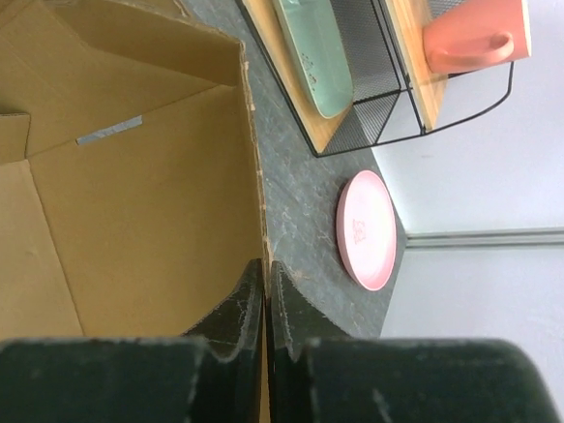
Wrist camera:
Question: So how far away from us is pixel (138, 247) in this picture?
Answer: That's 7.0 in.

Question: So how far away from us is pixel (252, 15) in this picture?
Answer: That's 17.8 in.

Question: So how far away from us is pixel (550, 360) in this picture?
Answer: That's 22.6 in.

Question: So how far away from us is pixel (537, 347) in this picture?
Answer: That's 23.5 in.

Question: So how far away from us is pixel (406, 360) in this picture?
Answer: That's 1.3 in.

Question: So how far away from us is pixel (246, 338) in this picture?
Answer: That's 3.0 in.

